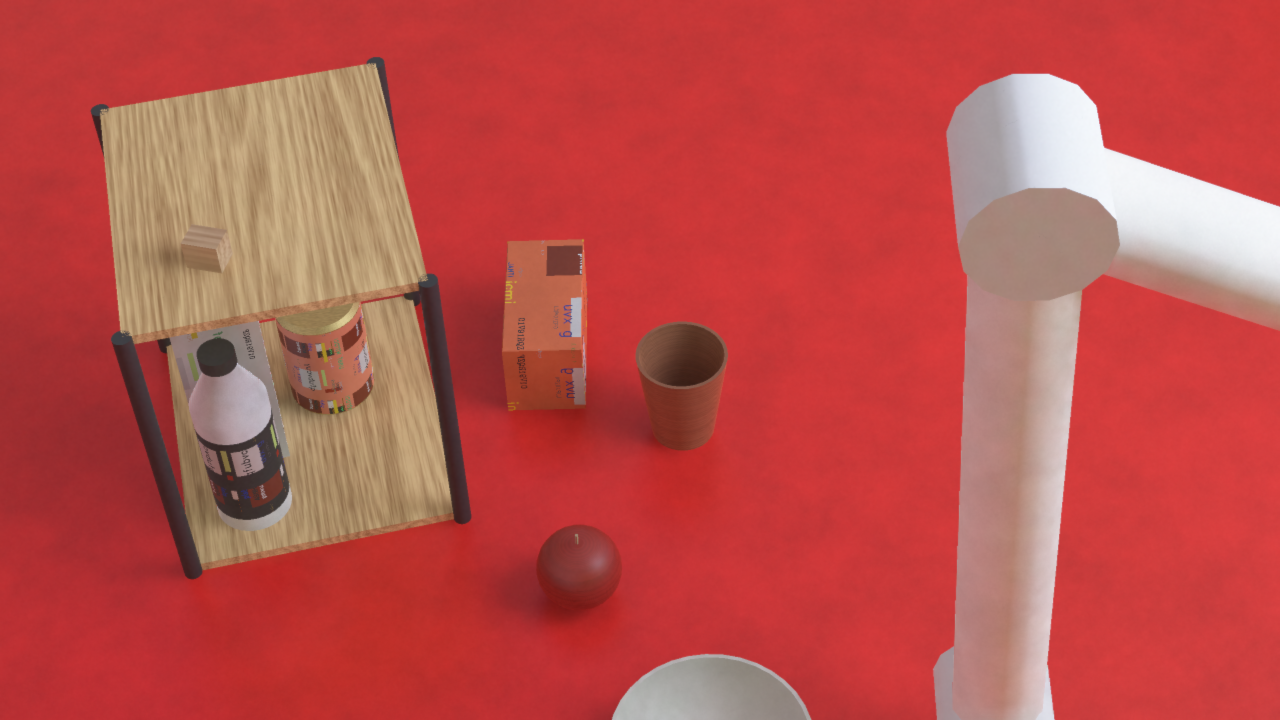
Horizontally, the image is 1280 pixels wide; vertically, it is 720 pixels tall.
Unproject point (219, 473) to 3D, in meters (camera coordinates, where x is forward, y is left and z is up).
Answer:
(1.695, 0.344, -0.093)

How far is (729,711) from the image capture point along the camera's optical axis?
160.9 cm

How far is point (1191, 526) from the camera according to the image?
1732mm

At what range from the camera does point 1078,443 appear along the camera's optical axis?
5.895 ft

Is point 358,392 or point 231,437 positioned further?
point 358,392

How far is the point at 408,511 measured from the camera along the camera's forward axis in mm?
1756

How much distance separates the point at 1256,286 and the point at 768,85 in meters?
1.063

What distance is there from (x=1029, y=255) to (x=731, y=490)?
2.336 feet

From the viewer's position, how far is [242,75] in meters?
2.172

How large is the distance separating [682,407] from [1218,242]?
2.313ft

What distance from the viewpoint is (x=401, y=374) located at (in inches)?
73.36

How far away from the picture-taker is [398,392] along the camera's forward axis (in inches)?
72.78

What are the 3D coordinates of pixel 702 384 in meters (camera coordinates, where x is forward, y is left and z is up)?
(1.731, -0.052, -0.020)

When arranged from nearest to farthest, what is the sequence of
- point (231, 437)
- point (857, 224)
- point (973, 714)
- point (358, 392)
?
1. point (973, 714)
2. point (231, 437)
3. point (358, 392)
4. point (857, 224)

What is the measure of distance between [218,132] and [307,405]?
27.4cm

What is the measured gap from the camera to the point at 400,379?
1859mm

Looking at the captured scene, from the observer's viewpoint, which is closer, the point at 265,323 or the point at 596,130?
the point at 265,323

